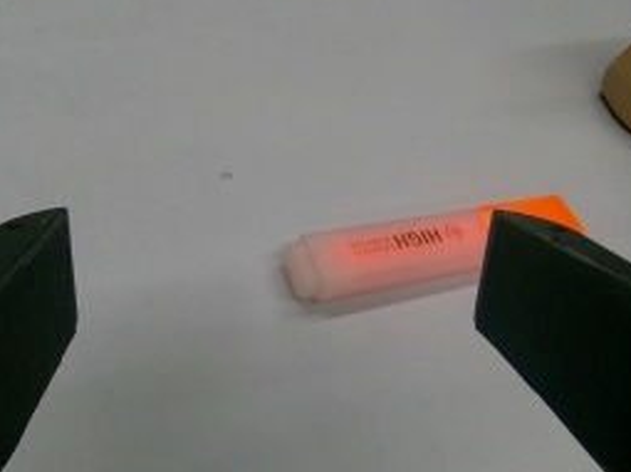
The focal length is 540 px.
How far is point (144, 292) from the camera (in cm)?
18.8
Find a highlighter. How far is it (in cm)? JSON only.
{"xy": [429, 248], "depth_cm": 19.5}
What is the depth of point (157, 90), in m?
0.249
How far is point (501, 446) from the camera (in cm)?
17.0
